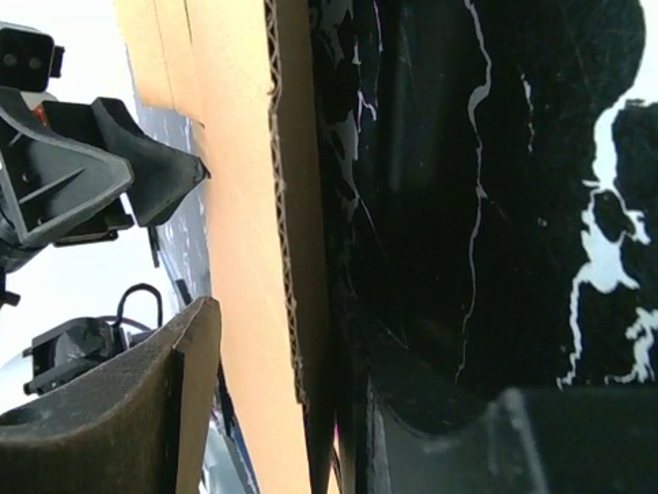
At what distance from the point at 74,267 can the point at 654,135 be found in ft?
2.74

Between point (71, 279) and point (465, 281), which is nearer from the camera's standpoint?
point (465, 281)

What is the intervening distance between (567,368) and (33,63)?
0.41 metres

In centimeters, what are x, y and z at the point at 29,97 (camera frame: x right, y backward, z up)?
(-20.6, -39.2, 10.3)

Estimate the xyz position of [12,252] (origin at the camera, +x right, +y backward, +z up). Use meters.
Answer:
(-0.233, -0.422, -0.004)

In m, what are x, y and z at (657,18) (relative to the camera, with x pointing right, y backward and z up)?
(0.040, -0.072, 0.028)

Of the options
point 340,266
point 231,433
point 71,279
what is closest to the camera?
point 340,266

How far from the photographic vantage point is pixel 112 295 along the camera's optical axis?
84.7cm

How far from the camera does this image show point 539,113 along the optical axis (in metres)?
0.09

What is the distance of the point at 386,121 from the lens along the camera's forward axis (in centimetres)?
13.9

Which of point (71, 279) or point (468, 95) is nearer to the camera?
point (468, 95)

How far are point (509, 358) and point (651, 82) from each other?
59 millimetres

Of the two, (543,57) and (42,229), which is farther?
(42,229)

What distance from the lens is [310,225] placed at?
0.13 m

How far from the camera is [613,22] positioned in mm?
78

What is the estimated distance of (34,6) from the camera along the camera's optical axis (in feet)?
2.17

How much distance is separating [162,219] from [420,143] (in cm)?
30.2

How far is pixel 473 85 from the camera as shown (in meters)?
0.11

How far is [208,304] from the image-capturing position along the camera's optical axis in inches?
5.49

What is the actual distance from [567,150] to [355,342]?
1.90 inches

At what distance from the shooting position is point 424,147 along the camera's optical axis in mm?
127

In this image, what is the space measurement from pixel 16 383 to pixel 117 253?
1.122 feet

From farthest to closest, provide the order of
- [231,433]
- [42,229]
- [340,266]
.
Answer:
[231,433]
[42,229]
[340,266]
